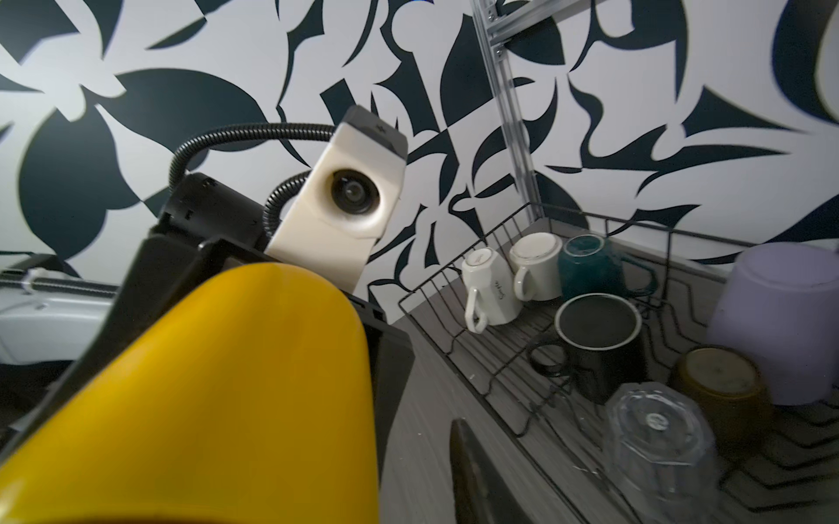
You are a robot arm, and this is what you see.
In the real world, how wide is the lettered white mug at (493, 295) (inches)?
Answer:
About 3 inches.
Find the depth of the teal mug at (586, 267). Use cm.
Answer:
Looks like 37 centimeters.
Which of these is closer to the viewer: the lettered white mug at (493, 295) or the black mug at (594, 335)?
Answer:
The black mug is nearer the lens.
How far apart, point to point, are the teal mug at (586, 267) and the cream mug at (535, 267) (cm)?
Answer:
They're about 9 centimeters apart.
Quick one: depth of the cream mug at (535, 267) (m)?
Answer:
Depth: 0.47 meters.
